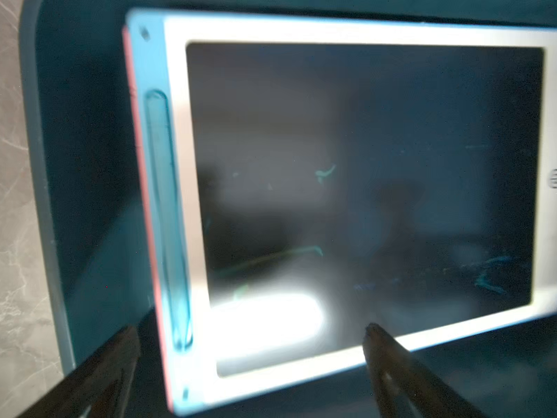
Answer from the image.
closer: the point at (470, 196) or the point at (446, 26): the point at (446, 26)
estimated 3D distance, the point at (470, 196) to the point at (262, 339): 15.0 centimeters
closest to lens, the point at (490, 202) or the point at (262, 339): the point at (262, 339)
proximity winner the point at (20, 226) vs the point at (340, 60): the point at (340, 60)
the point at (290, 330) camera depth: 13.5 centimeters
